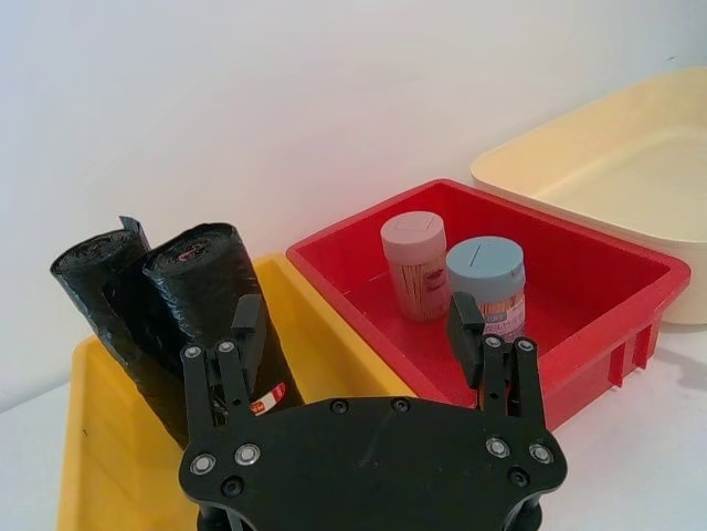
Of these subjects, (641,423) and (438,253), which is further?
(438,253)

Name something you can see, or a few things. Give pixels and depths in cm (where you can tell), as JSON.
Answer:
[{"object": "blue-lidded jar", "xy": [486, 282], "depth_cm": 27.2}, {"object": "plain black roll", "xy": [95, 278], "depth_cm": 22.5}, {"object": "garbage bag", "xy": [206, 282], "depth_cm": 19.5}, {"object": "yellow bin", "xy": [87, 465], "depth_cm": 24.4}, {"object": "red bin", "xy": [597, 370]}, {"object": "pink-lidded jar", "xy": [414, 267], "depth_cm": 33.9}]

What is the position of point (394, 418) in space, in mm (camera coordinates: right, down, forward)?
(10, 37, 107)

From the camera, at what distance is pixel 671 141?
541 mm

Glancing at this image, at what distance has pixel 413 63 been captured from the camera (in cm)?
46.7

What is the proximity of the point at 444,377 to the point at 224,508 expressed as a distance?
24.6 centimetres

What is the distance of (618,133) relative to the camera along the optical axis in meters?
0.530

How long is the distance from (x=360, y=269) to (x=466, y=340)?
27.8 cm

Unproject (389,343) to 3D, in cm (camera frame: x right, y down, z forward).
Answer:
(2.1, 4.3, 26.0)

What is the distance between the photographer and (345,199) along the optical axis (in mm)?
496

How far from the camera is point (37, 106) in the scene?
343 millimetres

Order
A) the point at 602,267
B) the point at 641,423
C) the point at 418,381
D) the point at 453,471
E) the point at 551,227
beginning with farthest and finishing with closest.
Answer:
the point at 551,227 → the point at 602,267 → the point at 641,423 → the point at 418,381 → the point at 453,471

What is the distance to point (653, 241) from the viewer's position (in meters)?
0.271

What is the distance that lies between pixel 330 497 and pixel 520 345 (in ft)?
0.288

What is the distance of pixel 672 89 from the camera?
52.8 centimetres

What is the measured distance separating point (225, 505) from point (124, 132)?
14.78 inches

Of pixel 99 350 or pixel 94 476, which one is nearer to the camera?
pixel 94 476

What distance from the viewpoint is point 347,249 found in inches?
16.33
